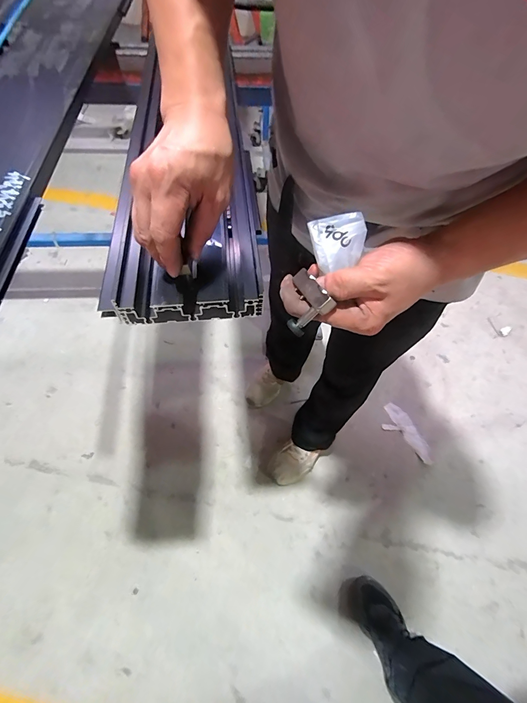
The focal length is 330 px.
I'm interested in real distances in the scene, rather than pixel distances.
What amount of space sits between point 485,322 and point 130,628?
1.707 metres

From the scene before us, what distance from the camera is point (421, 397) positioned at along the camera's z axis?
1.272 meters

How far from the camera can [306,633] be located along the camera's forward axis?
0.895m

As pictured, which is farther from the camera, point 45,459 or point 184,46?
point 45,459

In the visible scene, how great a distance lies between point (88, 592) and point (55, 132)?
41.69 inches

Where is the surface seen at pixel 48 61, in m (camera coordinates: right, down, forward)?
(-0.384, -0.516, 0.596)

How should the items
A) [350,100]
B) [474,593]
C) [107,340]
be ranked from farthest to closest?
[107,340], [474,593], [350,100]

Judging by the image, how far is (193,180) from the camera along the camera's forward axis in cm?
27.6

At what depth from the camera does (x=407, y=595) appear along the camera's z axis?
97.3 cm

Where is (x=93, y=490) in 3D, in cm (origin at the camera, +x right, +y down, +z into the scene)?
(-54.1, 44.2, 106.2)

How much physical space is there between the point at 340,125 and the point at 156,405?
44.49 inches

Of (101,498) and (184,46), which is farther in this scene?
(101,498)

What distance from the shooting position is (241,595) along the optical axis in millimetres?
942

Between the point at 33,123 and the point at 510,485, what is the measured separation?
5.082 feet

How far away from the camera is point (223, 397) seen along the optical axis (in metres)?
1.248

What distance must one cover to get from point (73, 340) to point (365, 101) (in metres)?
1.394

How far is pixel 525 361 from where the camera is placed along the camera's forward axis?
4.476ft

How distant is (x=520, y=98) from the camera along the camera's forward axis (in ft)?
0.659

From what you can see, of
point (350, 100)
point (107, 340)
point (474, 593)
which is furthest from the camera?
point (107, 340)

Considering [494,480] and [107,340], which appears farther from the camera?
[107,340]

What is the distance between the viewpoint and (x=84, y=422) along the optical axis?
121.2 centimetres

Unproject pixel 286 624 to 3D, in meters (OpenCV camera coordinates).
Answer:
(0.062, 0.743, 0.909)

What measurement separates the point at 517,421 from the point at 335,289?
1.344 metres
